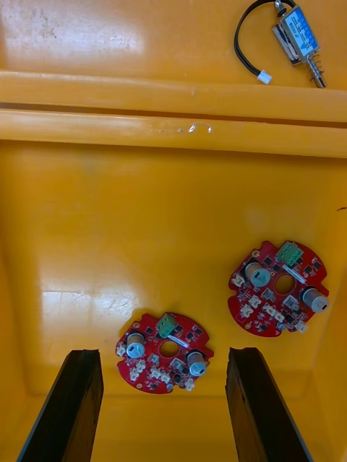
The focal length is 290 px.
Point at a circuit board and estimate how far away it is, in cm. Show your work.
Location: (264, 310)
Edge pixels: (230, 289), (326, 289)
Span in the image = 326 − 230 = 96 px
Real span ≈ 8.9 cm
Depth = focal length × real span ÷ span in the image = 290 × 8.9 ÷ 96 = 26.9 cm
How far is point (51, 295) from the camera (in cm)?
25.6
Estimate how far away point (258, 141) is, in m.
0.148
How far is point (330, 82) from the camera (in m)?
0.195
